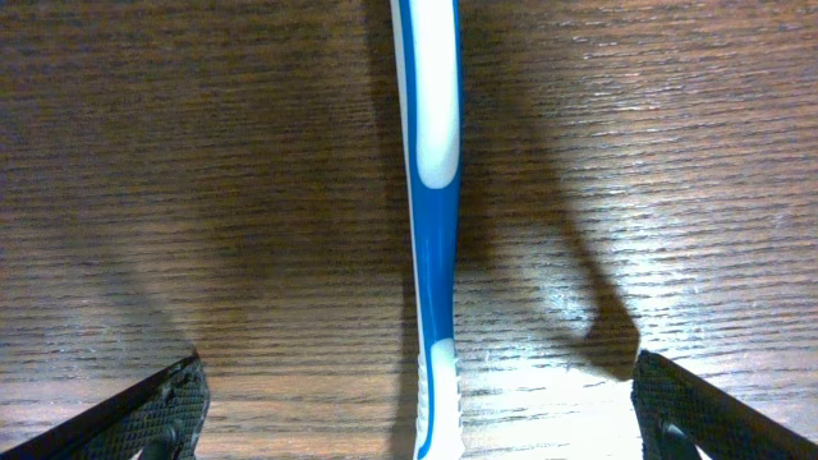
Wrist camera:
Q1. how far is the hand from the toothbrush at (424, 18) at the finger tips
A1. About 2.9 in straight-line.

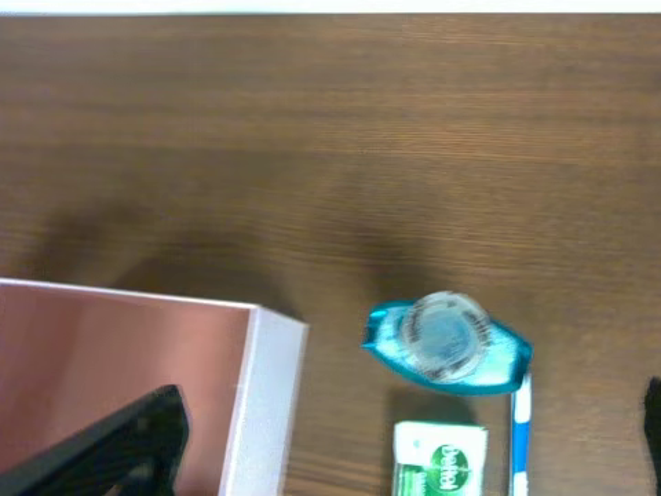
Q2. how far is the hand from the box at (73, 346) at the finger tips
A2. About 14.9 in straight-line.

